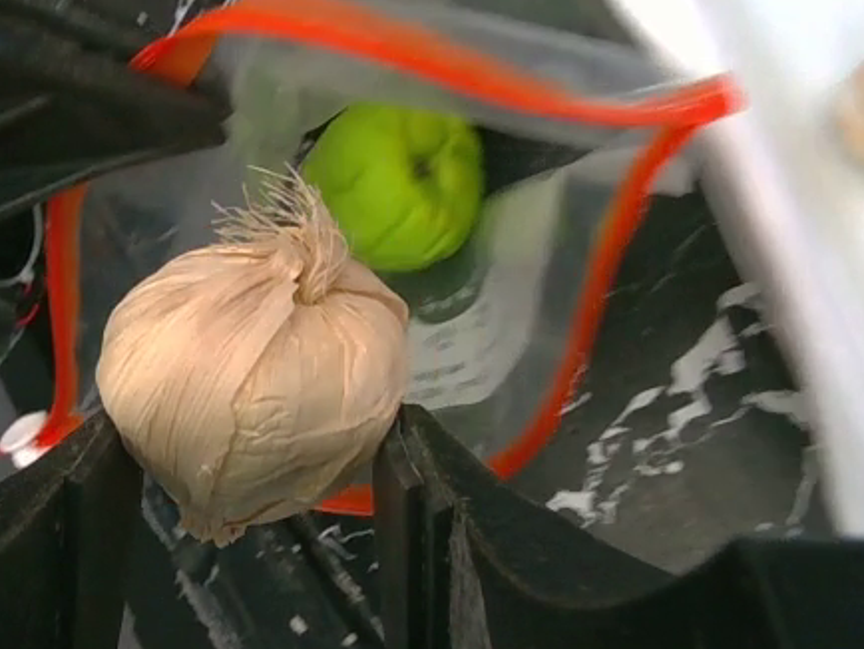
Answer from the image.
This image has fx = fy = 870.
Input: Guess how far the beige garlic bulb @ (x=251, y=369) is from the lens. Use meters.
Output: 0.121 meters.
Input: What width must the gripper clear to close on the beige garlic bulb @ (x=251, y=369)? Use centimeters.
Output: 4.5 centimeters.
